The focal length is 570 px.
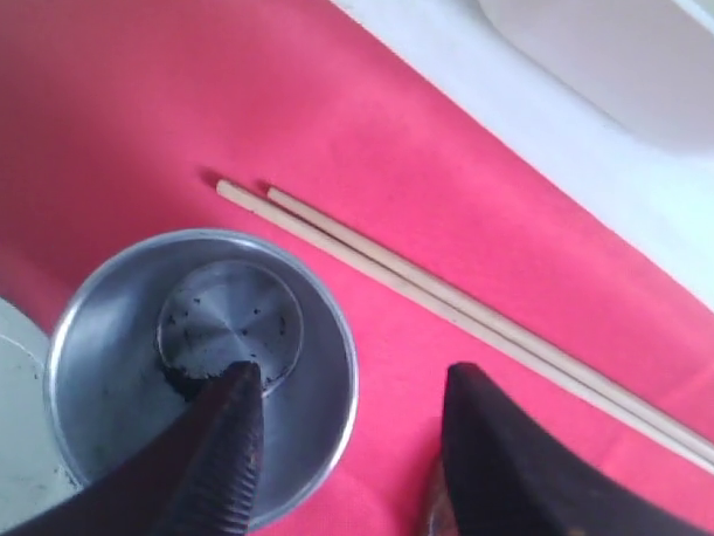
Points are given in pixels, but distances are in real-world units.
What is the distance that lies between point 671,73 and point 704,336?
0.12 m

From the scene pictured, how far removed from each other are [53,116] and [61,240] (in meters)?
0.05

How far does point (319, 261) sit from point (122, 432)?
0.300ft

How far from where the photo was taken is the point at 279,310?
0.23 meters

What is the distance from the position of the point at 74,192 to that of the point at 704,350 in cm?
25.9

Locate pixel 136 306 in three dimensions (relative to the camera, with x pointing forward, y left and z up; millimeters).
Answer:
(191, 73, -12)

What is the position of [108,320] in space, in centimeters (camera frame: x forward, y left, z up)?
(16.9, 7.3, -1.5)

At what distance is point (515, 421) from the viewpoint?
93 millimetres

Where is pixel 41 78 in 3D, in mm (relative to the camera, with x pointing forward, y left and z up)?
(208, 115, 69)

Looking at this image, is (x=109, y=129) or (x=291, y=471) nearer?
(x=291, y=471)

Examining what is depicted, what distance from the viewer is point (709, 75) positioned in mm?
162

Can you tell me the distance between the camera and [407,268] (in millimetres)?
227

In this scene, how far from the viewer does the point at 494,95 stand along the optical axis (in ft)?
0.75

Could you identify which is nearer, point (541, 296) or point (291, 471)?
point (291, 471)

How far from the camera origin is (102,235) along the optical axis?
21.6cm

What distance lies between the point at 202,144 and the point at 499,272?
0.13 m

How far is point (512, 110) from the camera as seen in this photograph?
9.09 inches

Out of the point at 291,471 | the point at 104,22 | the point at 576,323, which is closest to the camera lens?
the point at 291,471

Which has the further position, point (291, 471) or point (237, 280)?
point (237, 280)

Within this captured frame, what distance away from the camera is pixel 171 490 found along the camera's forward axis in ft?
0.24

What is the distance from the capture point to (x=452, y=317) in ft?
0.76

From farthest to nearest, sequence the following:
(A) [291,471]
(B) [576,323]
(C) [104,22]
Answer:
(B) [576,323], (C) [104,22], (A) [291,471]

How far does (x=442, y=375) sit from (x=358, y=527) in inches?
2.72
